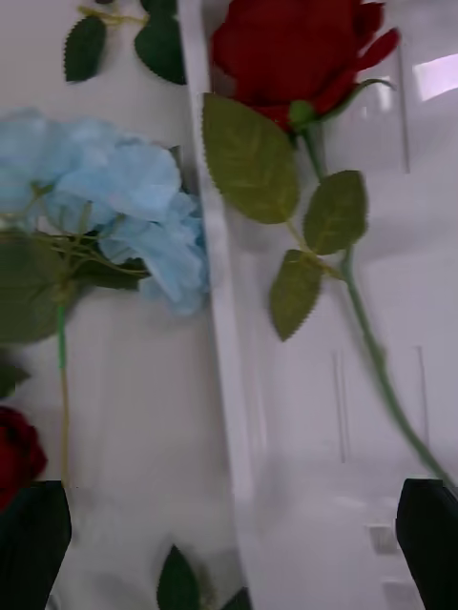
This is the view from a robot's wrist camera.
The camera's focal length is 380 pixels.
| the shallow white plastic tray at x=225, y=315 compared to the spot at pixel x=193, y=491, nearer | the shallow white plastic tray at x=225, y=315 |
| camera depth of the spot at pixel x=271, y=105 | 18 centimeters |
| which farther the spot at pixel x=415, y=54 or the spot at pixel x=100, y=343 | the spot at pixel x=100, y=343 |
